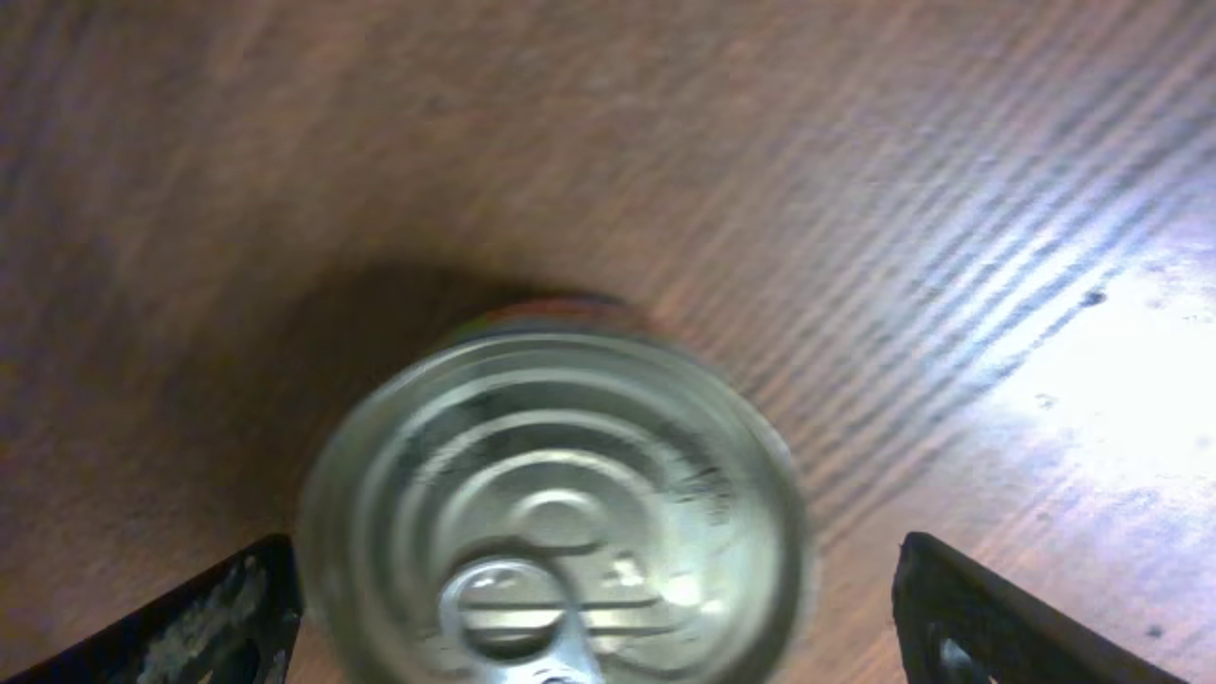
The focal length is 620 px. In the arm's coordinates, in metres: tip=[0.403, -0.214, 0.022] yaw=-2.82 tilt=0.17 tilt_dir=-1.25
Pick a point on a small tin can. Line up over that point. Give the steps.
Small tin can: pixel (559, 447)
Going straight down, the gripper lands at: (601, 565)
Offset right in the image ≈ -0.006 m
Offset up in the image ≈ 0.020 m
Image right, in the arm's axes = (cos(yaw), sin(yaw)) = (cos(-2.82), sin(-2.82)) = (-0.949, -0.316)
Image up, in the arm's axes = (-sin(yaw), cos(yaw)) = (0.316, -0.949)
Move = offset right × image right + offset up × image up = -0.006 × (-0.949, -0.316) + 0.020 × (0.316, -0.949) = (0.012, -0.017) m
Goal = tip + move = (0.403, -0.214) + (0.012, -0.017) = (0.415, -0.231) m
Distance to move = √(0.012² + (-0.017)²) = 0.021 m
Lined up before moving (within 0.02 m)? 0.021 ≥ 0.02, so no
